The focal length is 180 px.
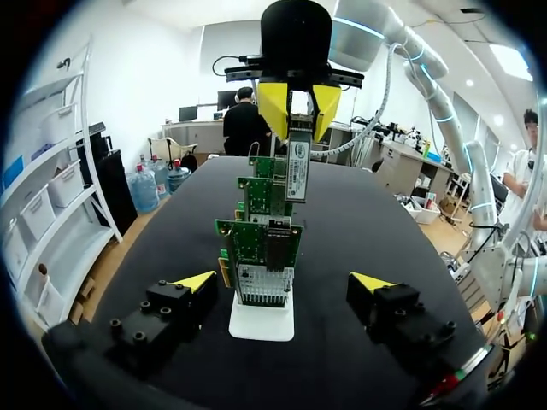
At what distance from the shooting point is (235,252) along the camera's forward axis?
13.9 centimetres

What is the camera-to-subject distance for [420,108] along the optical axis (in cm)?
211.9

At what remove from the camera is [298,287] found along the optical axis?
0.246 m

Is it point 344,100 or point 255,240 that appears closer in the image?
point 255,240

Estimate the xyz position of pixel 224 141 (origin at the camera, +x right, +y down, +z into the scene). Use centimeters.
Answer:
(-102.5, -120.0, 292.2)

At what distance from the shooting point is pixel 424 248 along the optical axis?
1.073ft

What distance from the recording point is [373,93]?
2.285 m

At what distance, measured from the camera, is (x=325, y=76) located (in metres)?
0.151

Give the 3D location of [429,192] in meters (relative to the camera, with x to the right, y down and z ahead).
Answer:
(1.960, -0.216, 1.793)

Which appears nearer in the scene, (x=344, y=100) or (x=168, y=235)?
(x=168, y=235)

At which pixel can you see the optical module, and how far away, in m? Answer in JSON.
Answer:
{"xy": [297, 171], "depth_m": 0.128}

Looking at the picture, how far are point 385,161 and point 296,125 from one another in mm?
2109

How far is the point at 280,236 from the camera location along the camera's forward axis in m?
0.118

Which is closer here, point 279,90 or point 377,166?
point 279,90

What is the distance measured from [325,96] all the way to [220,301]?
10.58 inches

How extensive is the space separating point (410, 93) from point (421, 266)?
345.4cm

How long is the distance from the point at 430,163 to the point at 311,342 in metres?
2.353

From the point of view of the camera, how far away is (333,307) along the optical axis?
218mm
